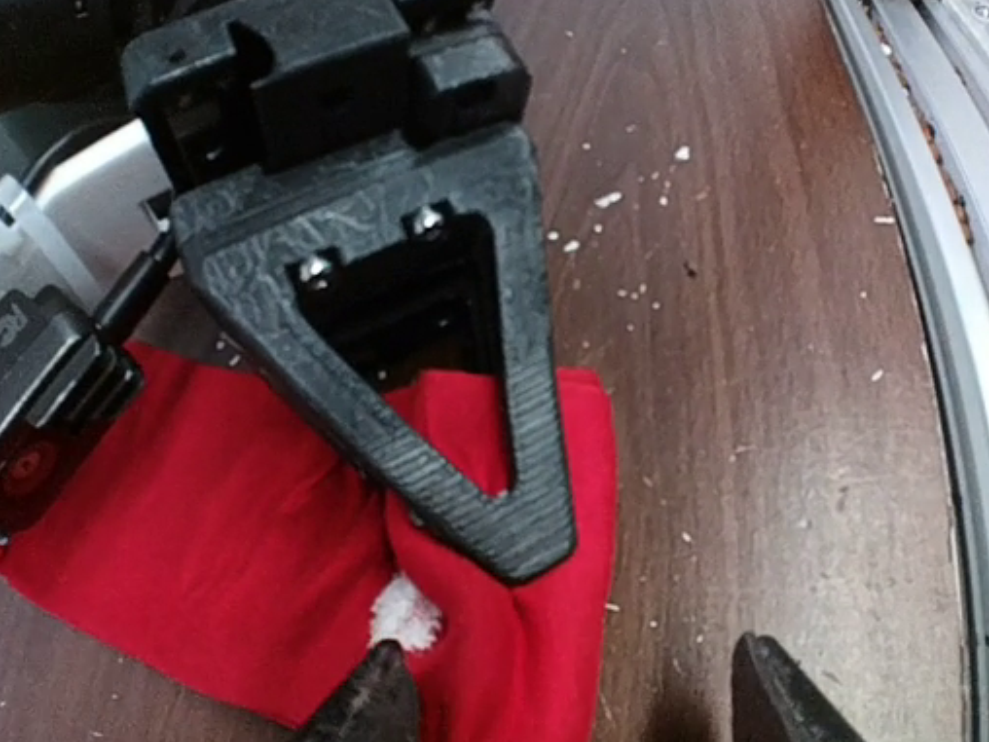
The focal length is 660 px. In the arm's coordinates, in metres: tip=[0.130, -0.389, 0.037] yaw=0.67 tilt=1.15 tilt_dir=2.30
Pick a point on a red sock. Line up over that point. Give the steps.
Red sock: at (213, 544)
Where the gripper would land: (578, 676)
Error right in the image ≈ -0.089 m
Error up in the image ≈ 0.028 m
Image right, in the arm's axes = (cos(yaw), sin(yaw)) = (cos(0.67), sin(0.67)) = (0.784, 0.621)
Image up, in the arm's axes = (-sin(yaw), cos(yaw)) = (-0.621, 0.784)
Move = error right × image right + error up × image up = -0.089 × (0.784, 0.621) + 0.028 × (-0.621, 0.784) = (-0.087, -0.033) m
Target = tip + move = (0.130, -0.389) + (-0.087, -0.033) = (0.043, -0.422) m
Distance to move = √((-0.087)² + (-0.033)²) = 0.093 m
Lined up before moving (within 0.02 m)? 0.093 ≥ 0.02, so no
